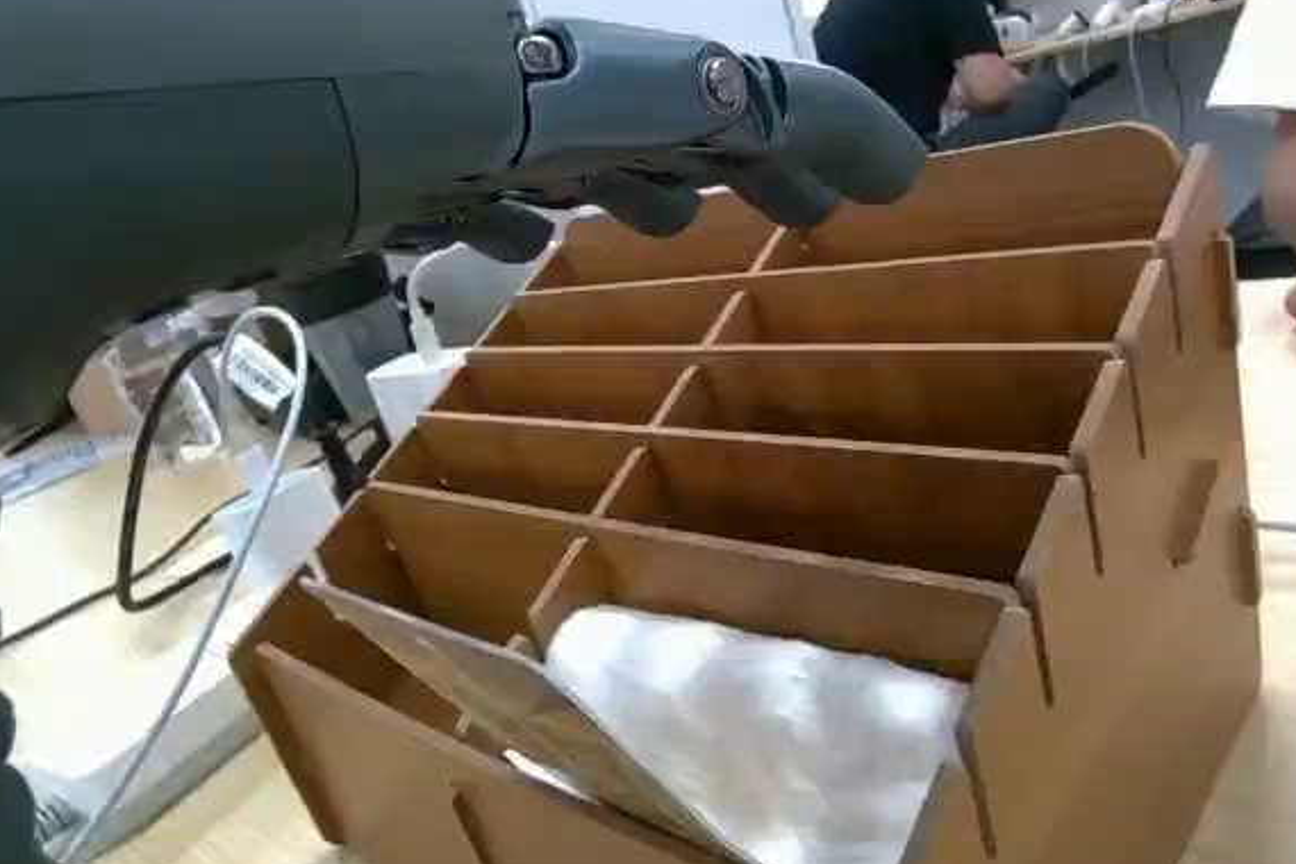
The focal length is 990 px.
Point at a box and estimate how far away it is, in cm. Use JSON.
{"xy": [896, 462], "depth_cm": 18.5}
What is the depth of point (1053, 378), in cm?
18.3
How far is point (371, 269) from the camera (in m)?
0.708
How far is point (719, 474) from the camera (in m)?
0.220
